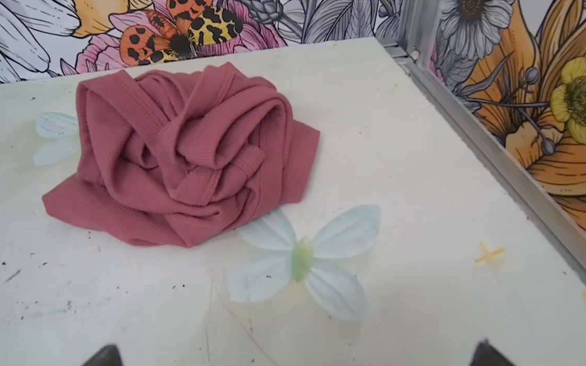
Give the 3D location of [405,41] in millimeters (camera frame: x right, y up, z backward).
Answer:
(156, 182, -473)

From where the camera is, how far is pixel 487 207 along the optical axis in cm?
25.8

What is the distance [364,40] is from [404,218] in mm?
274

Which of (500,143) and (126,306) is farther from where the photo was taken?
(500,143)

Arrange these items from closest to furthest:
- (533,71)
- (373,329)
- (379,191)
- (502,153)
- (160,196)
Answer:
1. (373,329)
2. (160,196)
3. (379,191)
4. (533,71)
5. (502,153)

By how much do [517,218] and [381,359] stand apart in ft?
0.471

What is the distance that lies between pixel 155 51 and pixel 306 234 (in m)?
0.327

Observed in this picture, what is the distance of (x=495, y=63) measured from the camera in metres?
0.365

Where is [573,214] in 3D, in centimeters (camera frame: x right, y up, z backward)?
(24.6, -2.5, -30.6)

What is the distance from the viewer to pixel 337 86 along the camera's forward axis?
37.2 cm

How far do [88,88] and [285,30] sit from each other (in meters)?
0.279

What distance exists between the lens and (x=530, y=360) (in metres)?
0.190

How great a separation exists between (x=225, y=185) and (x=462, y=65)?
34.4cm

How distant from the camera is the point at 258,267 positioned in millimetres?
232

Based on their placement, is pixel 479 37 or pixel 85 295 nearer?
pixel 85 295

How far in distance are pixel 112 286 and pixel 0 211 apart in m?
0.125

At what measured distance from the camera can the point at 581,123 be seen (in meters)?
0.284

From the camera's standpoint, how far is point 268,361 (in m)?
0.193

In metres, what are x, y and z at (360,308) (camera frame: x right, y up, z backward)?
(0.040, -0.069, -0.211)

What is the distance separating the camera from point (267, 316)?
0.209m

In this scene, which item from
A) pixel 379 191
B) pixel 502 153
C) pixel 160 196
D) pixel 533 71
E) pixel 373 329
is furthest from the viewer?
pixel 502 153

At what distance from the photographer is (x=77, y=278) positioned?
230 millimetres
